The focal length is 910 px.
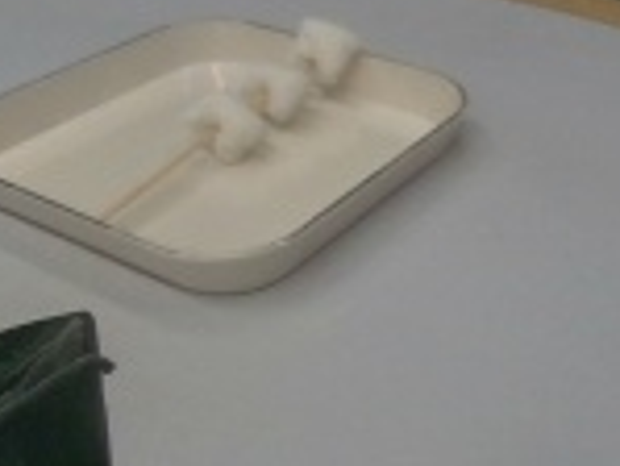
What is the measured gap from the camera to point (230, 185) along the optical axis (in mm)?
330

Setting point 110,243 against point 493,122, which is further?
point 493,122

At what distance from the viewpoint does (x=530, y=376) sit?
0.24m

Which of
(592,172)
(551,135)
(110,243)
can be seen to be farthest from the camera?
(551,135)

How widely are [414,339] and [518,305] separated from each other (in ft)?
0.11

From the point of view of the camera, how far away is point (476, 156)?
0.34 m

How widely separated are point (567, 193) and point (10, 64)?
0.26 meters

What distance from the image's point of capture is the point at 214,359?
0.26 meters

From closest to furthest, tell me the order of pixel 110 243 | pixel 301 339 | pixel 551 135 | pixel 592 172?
pixel 301 339, pixel 110 243, pixel 592 172, pixel 551 135

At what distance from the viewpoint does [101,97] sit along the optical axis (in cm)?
39.0

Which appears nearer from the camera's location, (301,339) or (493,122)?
(301,339)

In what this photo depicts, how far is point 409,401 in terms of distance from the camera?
23.5 centimetres

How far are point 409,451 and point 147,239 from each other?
0.10 metres

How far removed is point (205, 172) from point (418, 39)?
154 mm

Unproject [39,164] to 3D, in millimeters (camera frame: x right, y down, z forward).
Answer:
(-96, -24, 351)

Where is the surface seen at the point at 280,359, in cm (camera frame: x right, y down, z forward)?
(-0.7, 3.5, 25.3)

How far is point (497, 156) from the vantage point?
13.44 inches

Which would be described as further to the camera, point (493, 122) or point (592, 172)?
point (493, 122)

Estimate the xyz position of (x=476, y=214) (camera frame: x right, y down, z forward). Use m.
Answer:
(0.058, -0.006, 0.309)

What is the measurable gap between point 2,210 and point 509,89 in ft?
0.69

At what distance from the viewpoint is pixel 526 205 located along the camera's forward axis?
31.2 cm

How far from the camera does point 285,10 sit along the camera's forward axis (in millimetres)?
483

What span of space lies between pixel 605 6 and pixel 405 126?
0.774 ft
